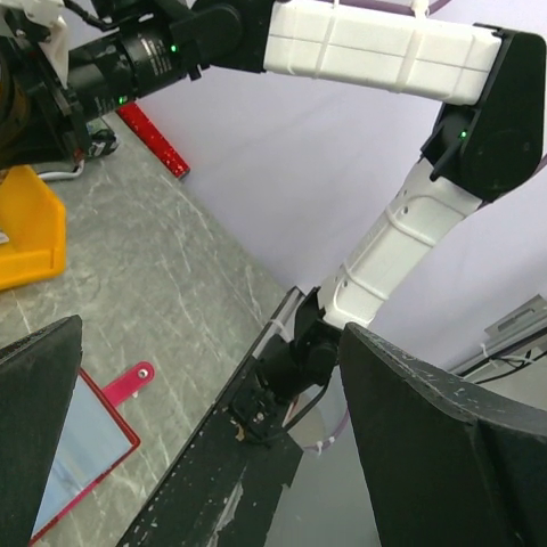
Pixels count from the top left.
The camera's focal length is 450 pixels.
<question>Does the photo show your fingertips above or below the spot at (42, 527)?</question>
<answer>above</answer>
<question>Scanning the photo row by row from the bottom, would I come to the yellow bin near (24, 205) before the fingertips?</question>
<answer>no</answer>
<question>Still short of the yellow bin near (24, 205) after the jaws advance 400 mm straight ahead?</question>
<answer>no</answer>
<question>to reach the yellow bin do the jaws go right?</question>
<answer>no</answer>
